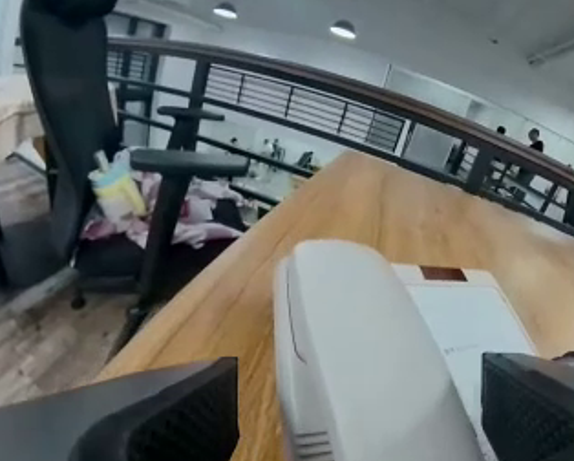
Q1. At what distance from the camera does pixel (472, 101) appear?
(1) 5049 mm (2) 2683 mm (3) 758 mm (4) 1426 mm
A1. 1

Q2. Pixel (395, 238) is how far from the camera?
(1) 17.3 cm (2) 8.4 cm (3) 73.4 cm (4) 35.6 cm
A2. 4

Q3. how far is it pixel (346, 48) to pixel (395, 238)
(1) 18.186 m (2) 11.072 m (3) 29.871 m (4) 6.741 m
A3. 4

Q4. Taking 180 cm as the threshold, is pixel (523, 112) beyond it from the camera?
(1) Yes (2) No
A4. 1

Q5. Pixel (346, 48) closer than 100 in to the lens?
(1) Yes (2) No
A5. 2

